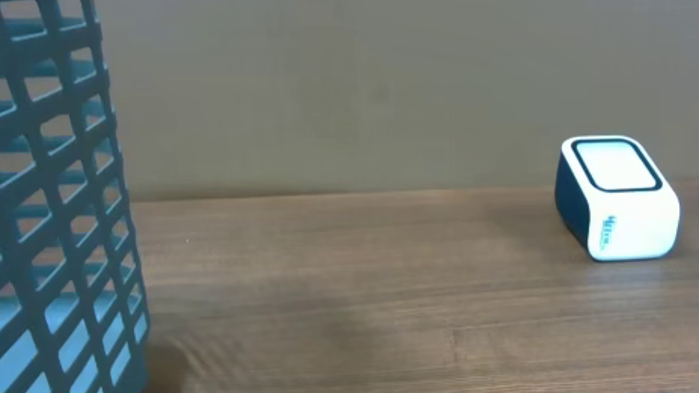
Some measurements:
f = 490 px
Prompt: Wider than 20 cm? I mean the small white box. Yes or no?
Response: No.

